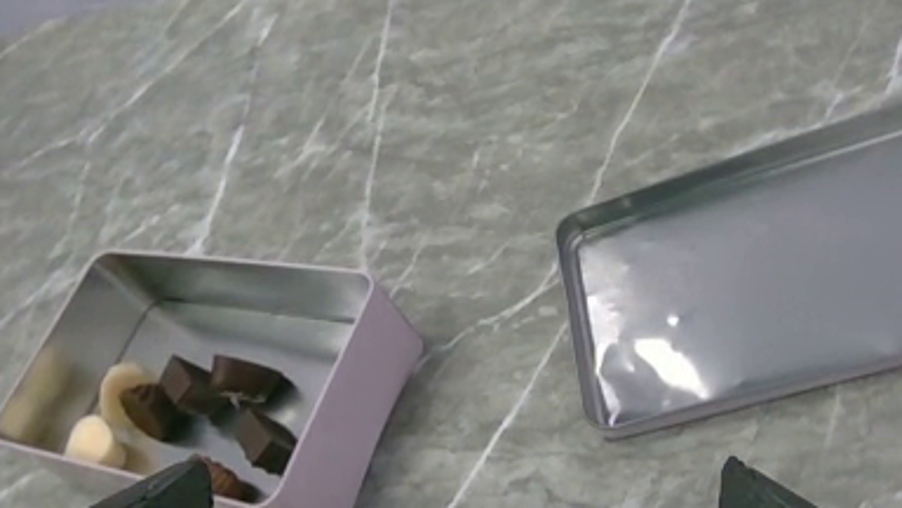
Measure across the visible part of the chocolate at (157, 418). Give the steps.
Real size ~ 3.2 cm
Edge pixels: (129, 389), (173, 434)
Apparent size = sqrt((173 - 129)**2 + (434 - 389)**2) = 63 px
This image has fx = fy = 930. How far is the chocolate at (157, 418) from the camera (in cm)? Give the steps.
Distance = focal length * real size / apparent size = 930 * 3.2 / 63 = 47.2 cm
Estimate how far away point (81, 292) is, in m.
0.483
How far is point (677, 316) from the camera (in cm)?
39.2
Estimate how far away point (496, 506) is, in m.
0.378
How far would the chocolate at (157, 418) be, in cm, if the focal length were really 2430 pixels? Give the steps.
Distance = focal length * real size / apparent size = 2430 * 3.2 / 63 = 123.4 cm
